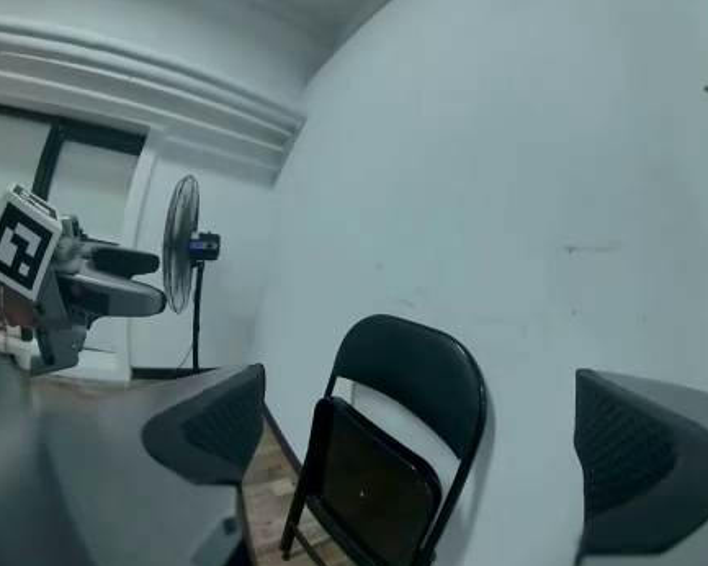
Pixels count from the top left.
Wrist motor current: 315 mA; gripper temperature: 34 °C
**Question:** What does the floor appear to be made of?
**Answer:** Wood or wood-look planks

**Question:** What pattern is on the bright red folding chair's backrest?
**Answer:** The folding chair is black, not bright red, and its backrest is plain.

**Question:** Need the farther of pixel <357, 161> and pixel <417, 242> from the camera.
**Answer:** pixel <357, 161>

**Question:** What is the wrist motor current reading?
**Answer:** 315 mA

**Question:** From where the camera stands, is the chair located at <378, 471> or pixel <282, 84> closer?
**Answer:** the chair located at <378, 471>

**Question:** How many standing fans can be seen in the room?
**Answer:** There is one standing fan.

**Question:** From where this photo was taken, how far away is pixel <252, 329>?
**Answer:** 79.7 inches

